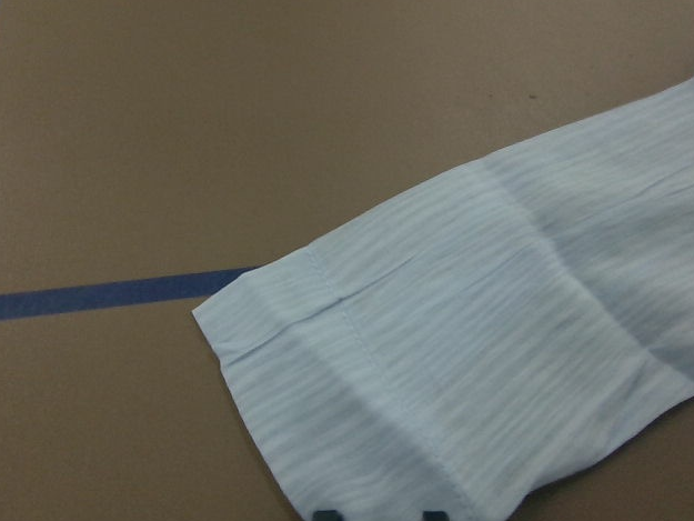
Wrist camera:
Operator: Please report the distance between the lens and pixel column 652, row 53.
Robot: It's roughly 0.273 m from the lens.
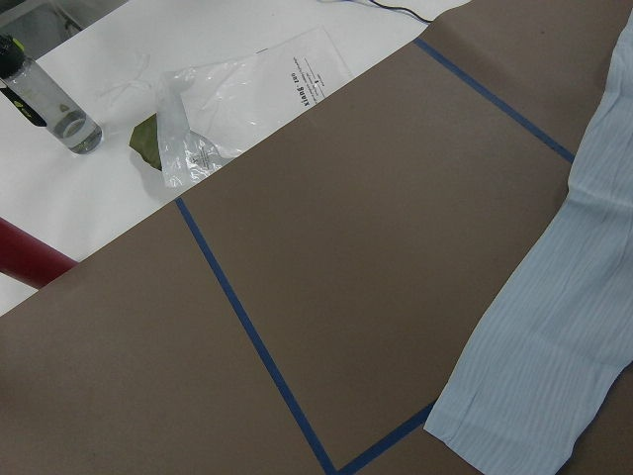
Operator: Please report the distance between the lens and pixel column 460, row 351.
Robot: It's roughly 0.447 m from the lens.
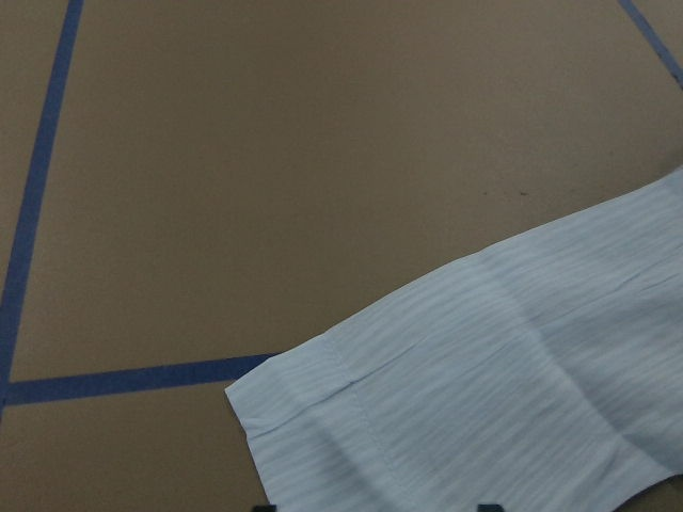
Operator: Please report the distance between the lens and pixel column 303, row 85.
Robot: It's roughly 0.306 m from the lens.
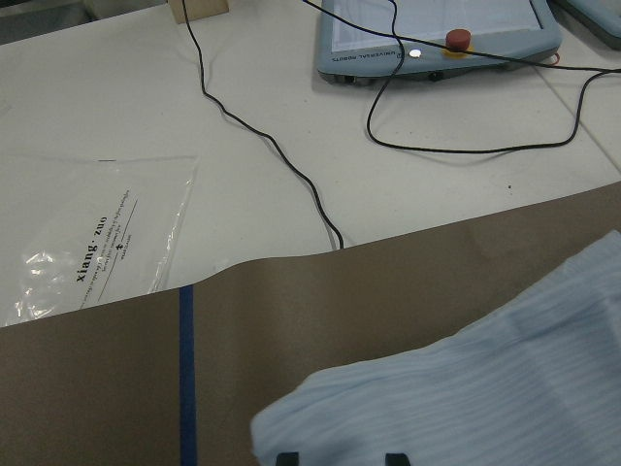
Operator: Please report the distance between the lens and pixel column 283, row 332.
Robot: It's roughly 0.283 m from the lens.
